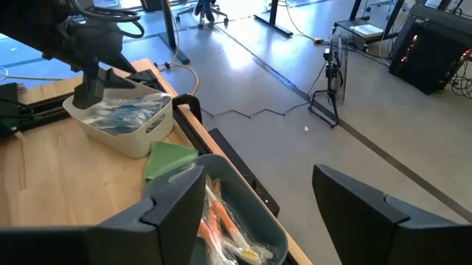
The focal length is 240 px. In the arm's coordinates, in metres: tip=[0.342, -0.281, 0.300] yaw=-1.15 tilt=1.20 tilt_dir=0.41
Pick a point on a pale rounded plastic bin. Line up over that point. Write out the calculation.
Pale rounded plastic bin: at (131, 143)
Spot straight below the gripper: below the picture
Error right in the picture ≈ -0.216 m
Error up in the picture ≈ 0.256 m
Picture right, in the arm's axes = (cos(yaw), sin(yaw)) = (cos(-1.15), sin(-1.15)) = (0.408, -0.913)
Picture up, in the arm's axes = (-sin(yaw), cos(yaw)) = (0.913, 0.408)
Move = error right * picture right + error up * picture up = -0.216 * (0.408, -0.913) + 0.256 * (0.913, 0.408) = (0.146, 0.302) m
New position = tip + move = (0.342, -0.281) + (0.146, 0.302) = (0.488, 0.021) m
Distance to move = sqrt(0.146^2 + 0.302^2) = 0.335 m
Lined up already (within 0.02 m)? 0.335 >= 0.02, so no
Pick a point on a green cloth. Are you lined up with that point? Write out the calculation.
Green cloth: at (171, 155)
Spot straight below the gripper: below the picture
Error right in the picture ≈ -0.146 m
Error up in the picture ≈ 0.258 m
Picture right, in the arm's axes = (cos(yaw), sin(yaw)) = (cos(-1.15), sin(-1.15)) = (0.408, -0.913)
Picture up, in the arm's axes = (-sin(yaw), cos(yaw)) = (0.913, 0.408)
Move = error right * picture right + error up * picture up = -0.146 * (0.408, -0.913) + 0.258 * (0.913, 0.408) = (0.176, 0.239) m
New position = tip + move = (0.342, -0.281) + (0.176, 0.239) = (0.518, -0.042) m
Distance to move = sqrt(0.176^2 + 0.239^2) = 0.297 m
Lined up (within 0.02 m)? 0.297 >= 0.02, so no
